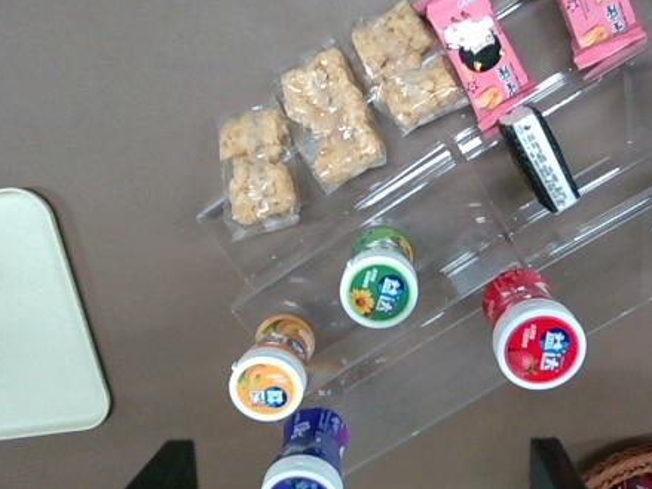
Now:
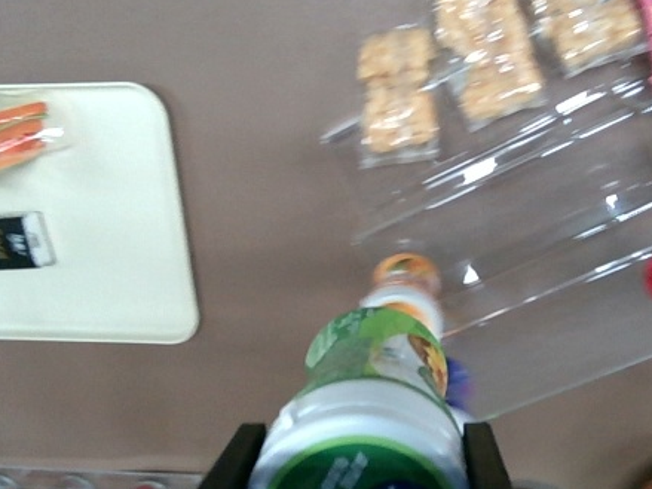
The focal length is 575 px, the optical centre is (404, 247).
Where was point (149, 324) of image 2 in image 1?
[63, 413]
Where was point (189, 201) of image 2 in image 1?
[85, 290]
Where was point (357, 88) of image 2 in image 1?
[222, 168]
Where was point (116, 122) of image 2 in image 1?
[4, 226]
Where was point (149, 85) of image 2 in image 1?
[31, 188]
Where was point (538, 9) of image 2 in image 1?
[370, 79]
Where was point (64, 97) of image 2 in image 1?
out of view
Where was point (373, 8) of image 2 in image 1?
[227, 94]
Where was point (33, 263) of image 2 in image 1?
out of view
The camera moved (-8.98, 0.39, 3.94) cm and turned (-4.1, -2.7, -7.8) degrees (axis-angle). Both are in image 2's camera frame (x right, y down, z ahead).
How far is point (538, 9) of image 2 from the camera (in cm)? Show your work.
Match in image 1: (370, 79)
Lens distortion: small
Corrected for the turn = (370, 79) rotated by (4.1, 2.7, 7.8) degrees = (423, 32)
Disparity in x = 423 − 538 = -115 px
Pixels from centre = 423 − 404 = 19 px
Depth = (focal length × move right − pixels from centre × move ahead) / disparity = (575 × (-8.98) − 19 × 3.94) / (-115) = (-5163.5 − 74.86) / (-115) = -5238.36 / (-115) = 45.6 cm
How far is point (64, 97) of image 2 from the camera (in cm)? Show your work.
Match in image 1: out of view, so can't triangulate
Depth by eye ≈ 53.2 cm
